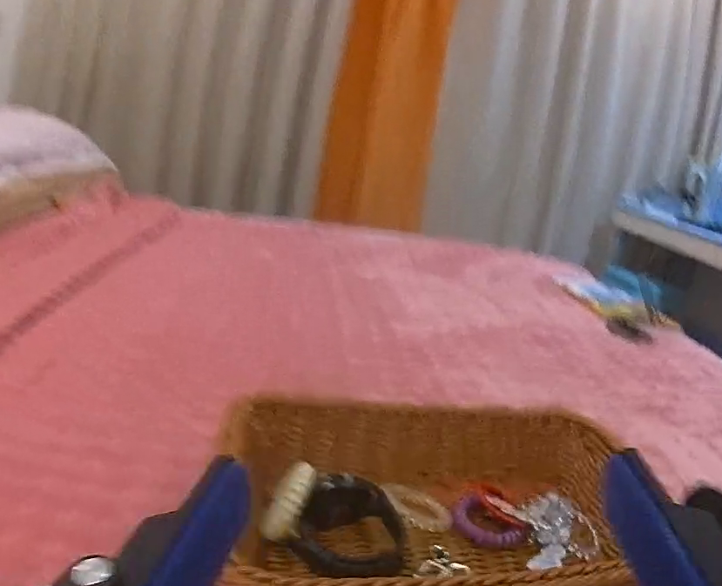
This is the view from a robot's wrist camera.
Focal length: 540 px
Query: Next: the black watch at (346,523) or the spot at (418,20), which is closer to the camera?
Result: The black watch at (346,523) is nearer the lens.
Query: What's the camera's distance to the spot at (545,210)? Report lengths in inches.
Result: 83.3 inches from the camera.
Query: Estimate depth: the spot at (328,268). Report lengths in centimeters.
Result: Maybe 100.9 centimeters.
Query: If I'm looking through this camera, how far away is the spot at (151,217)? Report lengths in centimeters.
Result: 118.7 centimeters.
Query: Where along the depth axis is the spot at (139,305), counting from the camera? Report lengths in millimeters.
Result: 689 millimeters, roughly.
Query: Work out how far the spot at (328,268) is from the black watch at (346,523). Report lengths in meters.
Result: 0.727 meters or so.
